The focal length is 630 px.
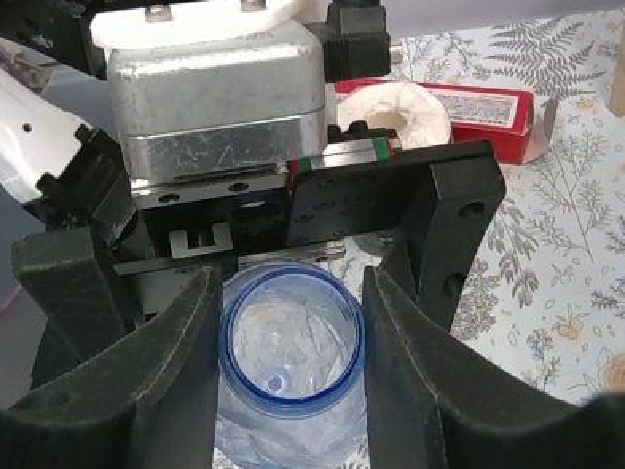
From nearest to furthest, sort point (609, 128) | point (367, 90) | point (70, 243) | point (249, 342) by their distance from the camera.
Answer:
point (249, 342), point (70, 243), point (367, 90), point (609, 128)

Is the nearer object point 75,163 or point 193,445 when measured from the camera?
point 193,445

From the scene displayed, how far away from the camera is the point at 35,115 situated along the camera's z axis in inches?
16.78

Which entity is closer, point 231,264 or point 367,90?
point 231,264

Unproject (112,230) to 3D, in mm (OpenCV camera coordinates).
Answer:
(-149, -3, 463)

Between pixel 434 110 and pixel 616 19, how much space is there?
286 millimetres

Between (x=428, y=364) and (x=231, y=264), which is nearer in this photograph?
(x=428, y=364)

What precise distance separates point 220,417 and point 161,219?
0.081 metres

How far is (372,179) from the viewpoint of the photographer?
0.593 feet

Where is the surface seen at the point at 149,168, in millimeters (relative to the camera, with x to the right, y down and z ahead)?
(-44, -18, 168)

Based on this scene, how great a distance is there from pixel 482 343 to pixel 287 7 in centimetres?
34.2

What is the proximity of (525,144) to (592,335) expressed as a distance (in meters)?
0.163

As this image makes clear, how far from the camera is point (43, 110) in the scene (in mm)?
430

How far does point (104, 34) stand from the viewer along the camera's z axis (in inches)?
6.58

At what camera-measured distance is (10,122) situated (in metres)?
0.416

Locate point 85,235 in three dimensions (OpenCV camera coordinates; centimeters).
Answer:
(-6.1, 0.0, 16.6)

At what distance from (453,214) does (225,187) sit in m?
0.066

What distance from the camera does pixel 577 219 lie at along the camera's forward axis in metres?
0.493

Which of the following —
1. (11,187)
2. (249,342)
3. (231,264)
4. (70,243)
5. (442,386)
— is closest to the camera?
(442,386)

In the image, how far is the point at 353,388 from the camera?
0.459 ft

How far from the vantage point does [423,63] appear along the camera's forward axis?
63.0 cm

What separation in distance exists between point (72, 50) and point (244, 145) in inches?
4.27

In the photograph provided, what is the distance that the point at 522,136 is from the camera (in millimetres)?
503
